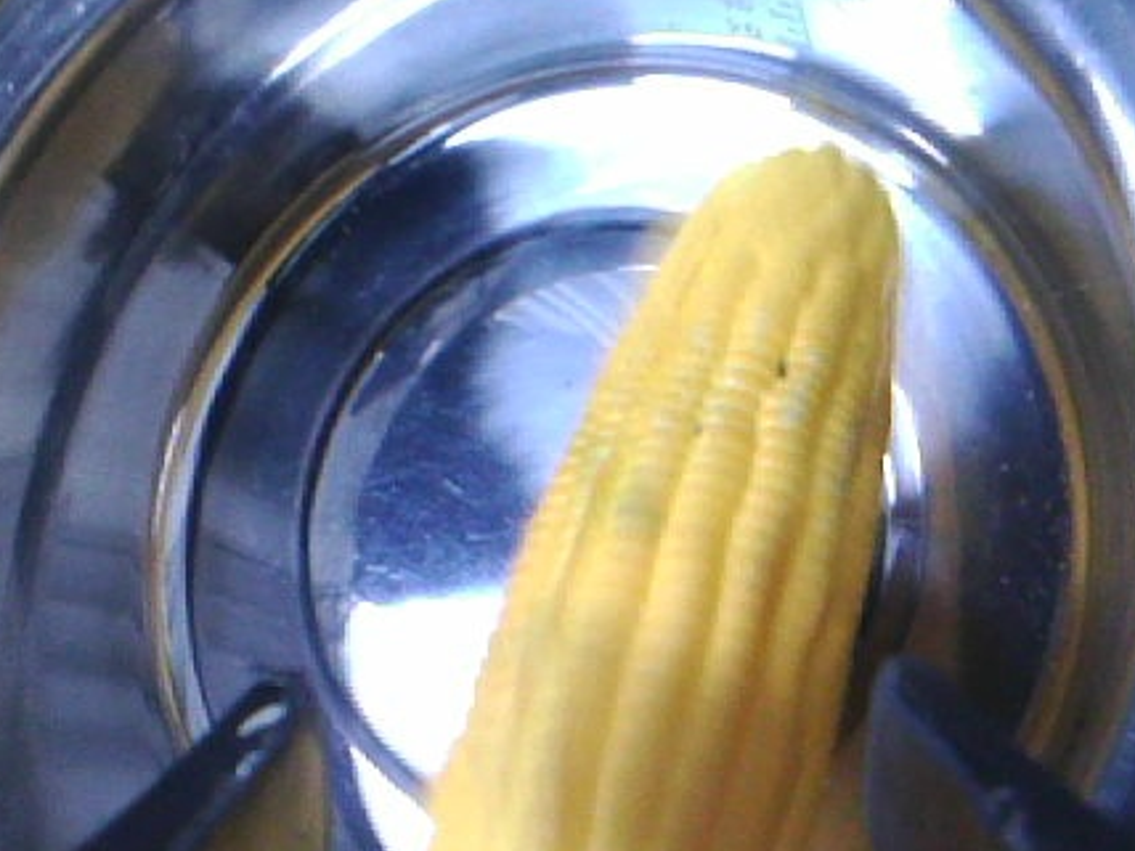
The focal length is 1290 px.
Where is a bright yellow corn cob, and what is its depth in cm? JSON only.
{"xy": [632, 783], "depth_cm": 17.5}
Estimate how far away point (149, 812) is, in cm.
8.9
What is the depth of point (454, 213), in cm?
28.5
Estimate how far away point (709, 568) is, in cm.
18.3
